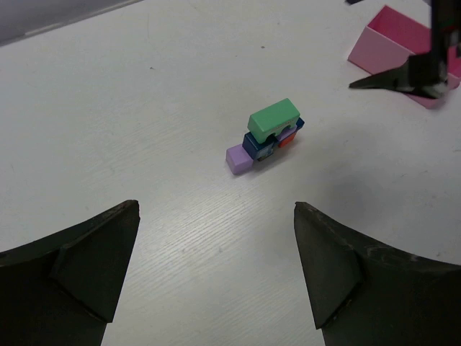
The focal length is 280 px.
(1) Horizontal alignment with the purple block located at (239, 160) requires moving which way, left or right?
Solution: right
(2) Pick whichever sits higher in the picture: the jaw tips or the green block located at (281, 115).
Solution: the green block located at (281, 115)
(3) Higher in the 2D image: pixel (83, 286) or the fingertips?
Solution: the fingertips
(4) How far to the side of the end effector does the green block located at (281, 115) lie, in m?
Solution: right by 0.074m
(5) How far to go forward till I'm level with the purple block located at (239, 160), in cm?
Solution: around 18.4cm
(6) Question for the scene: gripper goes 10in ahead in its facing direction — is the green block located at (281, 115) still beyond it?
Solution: no
